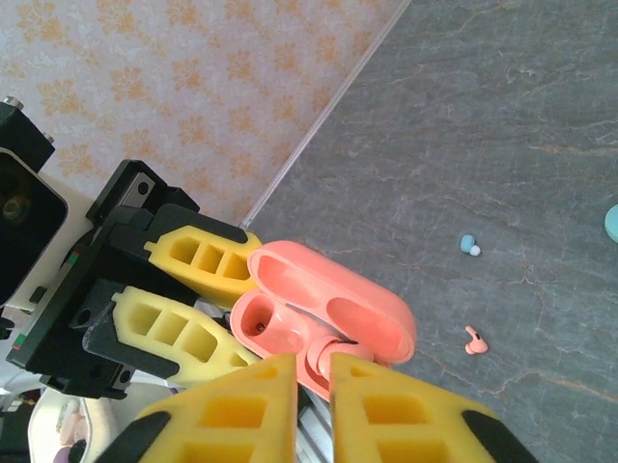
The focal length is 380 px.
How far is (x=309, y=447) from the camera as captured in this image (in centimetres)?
47.6

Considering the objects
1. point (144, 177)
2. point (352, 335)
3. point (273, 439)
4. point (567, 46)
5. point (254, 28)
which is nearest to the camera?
point (273, 439)

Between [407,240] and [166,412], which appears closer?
[166,412]

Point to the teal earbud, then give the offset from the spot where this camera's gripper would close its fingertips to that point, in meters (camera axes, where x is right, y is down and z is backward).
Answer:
(468, 244), offset (0.184, -0.016, -0.351)

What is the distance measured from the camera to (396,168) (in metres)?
0.566

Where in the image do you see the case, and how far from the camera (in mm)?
[333,309], 121 mm

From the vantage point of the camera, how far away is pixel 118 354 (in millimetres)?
130

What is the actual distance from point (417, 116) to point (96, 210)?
513mm

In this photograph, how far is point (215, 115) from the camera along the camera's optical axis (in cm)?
68.0

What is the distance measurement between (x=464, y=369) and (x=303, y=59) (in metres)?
0.607

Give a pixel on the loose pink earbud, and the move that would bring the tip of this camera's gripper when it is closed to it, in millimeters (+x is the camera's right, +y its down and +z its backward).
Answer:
(474, 340), offset (173, 86, -309)

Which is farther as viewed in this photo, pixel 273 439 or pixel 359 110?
pixel 359 110

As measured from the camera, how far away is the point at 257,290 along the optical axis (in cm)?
13.7

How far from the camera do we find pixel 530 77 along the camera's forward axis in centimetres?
49.4

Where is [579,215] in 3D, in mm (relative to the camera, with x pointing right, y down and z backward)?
(283, -14, -396)

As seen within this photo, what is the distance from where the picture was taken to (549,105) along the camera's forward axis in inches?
18.23

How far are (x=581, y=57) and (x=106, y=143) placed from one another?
680mm

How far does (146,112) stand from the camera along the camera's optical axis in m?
0.612

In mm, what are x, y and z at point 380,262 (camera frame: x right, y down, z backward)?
(93, 47, -518)

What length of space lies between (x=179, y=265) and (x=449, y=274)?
37.9 centimetres
